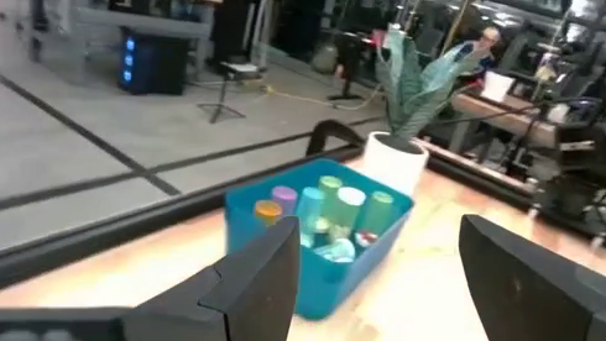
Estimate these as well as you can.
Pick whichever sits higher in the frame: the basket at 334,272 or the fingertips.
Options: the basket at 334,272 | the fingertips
the fingertips
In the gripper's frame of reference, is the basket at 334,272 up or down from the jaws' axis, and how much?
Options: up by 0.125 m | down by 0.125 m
down by 0.125 m
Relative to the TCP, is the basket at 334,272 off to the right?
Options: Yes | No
No
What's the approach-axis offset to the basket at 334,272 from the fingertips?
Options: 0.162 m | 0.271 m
0.162 m
